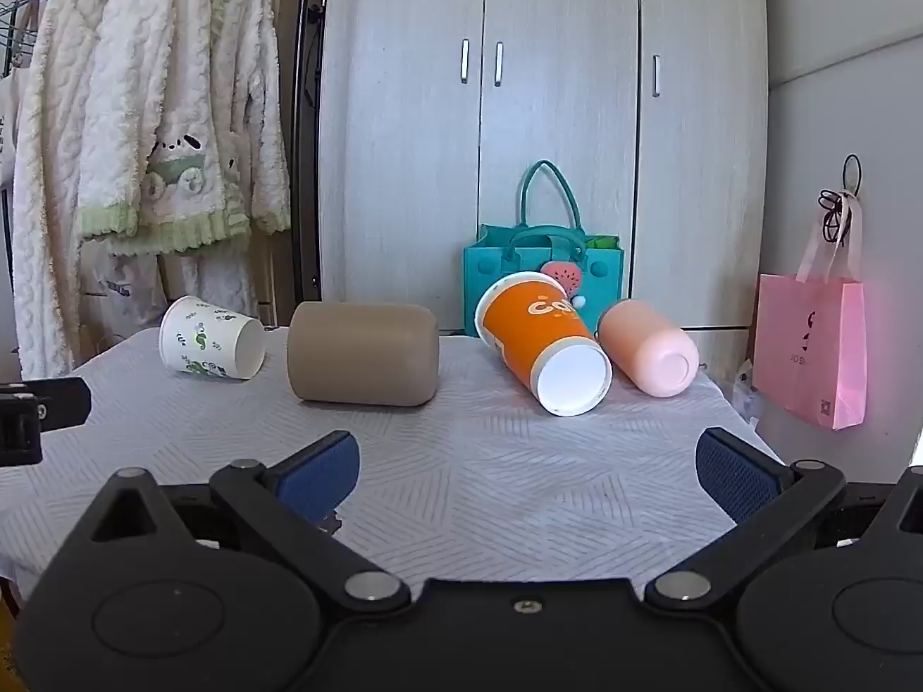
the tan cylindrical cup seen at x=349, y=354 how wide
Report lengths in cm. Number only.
7.1

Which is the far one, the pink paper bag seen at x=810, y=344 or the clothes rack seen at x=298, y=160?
clothes rack

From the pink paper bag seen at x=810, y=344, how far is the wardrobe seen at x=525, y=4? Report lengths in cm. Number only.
91.9

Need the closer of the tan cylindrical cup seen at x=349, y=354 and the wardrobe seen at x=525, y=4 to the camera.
tan cylindrical cup

